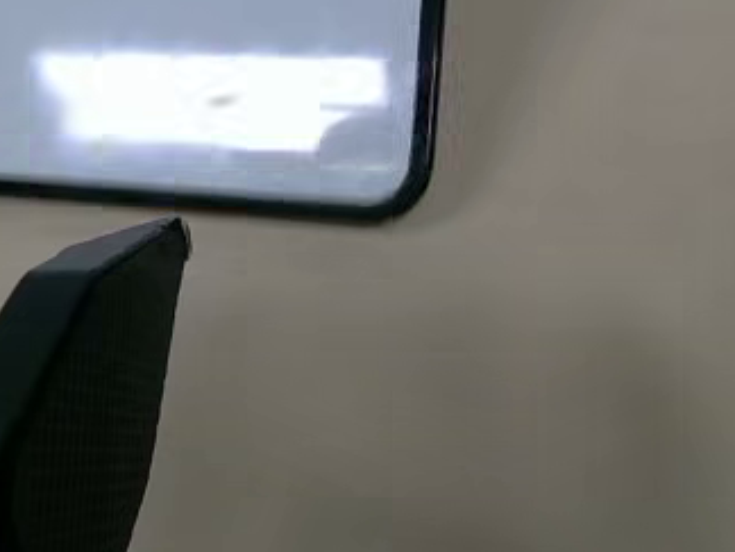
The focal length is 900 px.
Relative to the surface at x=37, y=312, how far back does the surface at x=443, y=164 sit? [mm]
141 millimeters

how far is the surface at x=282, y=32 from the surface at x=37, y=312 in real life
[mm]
148 millimeters

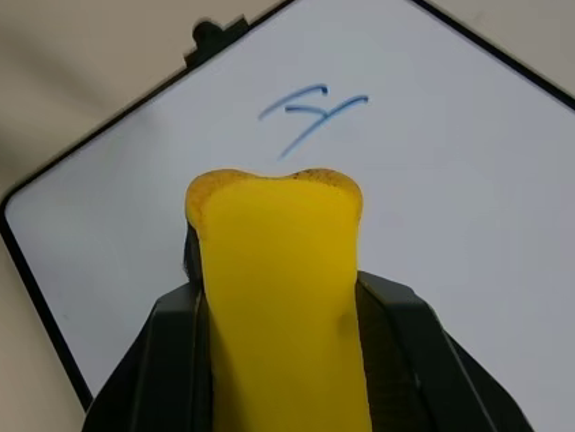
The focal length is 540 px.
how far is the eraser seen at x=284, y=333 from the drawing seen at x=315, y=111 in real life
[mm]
142 millimeters

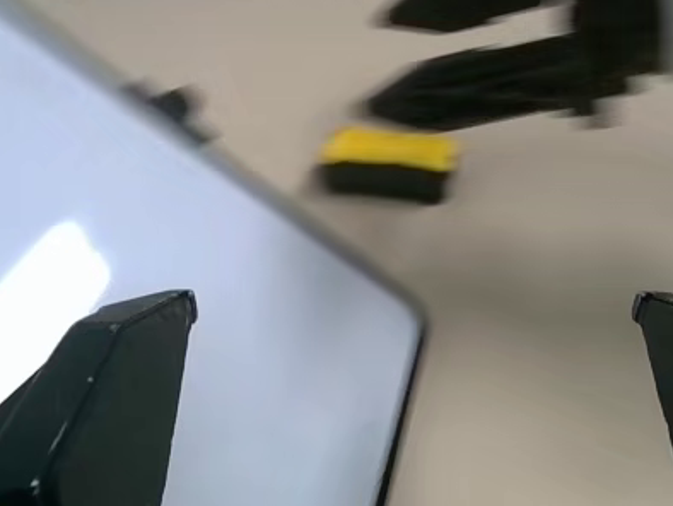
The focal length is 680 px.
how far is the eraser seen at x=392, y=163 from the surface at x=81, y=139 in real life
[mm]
167 millimeters

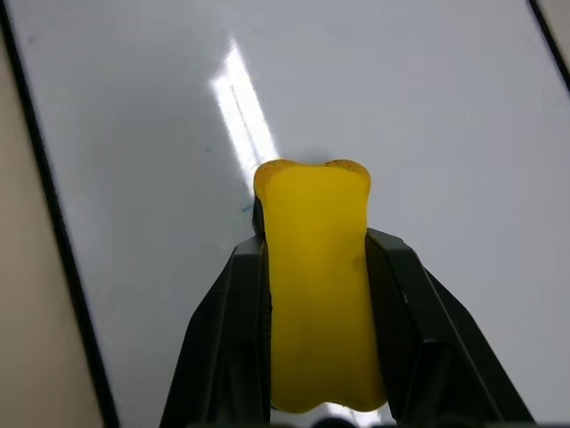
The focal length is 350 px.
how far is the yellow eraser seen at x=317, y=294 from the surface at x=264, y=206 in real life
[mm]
27 millimeters

